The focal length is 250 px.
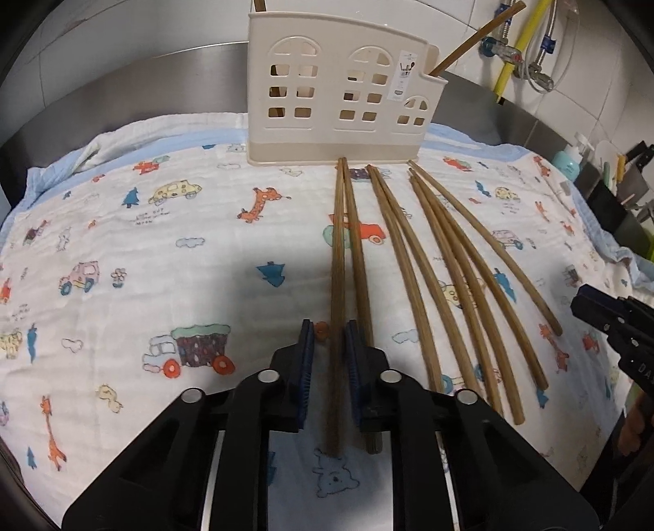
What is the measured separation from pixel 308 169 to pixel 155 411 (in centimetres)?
22.1

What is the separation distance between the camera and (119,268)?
0.129 meters

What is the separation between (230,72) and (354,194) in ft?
0.714

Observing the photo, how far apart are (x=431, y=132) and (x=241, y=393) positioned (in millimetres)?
425

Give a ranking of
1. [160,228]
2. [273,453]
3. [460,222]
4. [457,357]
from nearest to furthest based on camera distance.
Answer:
[273,453] → [457,357] → [160,228] → [460,222]

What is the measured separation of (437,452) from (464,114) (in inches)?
19.42

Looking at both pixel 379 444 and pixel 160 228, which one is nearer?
pixel 379 444

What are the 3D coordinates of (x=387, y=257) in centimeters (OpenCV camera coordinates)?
(3.9, -0.5, 16.9)

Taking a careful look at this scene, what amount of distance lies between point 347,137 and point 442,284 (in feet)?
0.510

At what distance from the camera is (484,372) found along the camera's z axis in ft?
0.400

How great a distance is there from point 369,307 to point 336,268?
0.031m

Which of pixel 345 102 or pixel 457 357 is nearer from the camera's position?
pixel 457 357

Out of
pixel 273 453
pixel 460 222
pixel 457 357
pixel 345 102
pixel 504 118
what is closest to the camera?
pixel 273 453

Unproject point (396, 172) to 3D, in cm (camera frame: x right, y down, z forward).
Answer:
(6.8, -9.3, 23.9)

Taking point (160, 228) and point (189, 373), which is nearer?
point (189, 373)

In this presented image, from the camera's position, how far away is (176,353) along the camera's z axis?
108 millimetres

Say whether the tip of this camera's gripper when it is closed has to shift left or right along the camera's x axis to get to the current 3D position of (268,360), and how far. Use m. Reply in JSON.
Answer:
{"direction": "left", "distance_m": 0.030}

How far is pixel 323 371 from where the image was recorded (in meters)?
0.117

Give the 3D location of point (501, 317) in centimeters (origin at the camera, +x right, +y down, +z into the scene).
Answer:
(12.5, 3.9, 14.9)

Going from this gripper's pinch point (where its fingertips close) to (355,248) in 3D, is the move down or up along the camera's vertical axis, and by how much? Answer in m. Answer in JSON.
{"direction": "up", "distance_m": 0.045}

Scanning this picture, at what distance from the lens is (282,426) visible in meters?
0.064

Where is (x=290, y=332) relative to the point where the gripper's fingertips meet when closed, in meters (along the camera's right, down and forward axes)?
(-0.020, 0.001, -0.003)

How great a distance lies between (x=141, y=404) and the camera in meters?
0.086

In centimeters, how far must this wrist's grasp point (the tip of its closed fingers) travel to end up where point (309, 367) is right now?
4.0

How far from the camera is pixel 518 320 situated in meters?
0.144

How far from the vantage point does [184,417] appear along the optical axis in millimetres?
54

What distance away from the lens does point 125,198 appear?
16.8 centimetres
